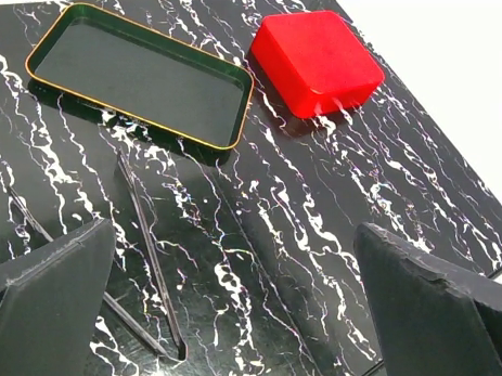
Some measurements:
the metal tweezers horizontal side vs hand = left
forward gripper travel left to the metal tweezers (cm) = 11.1
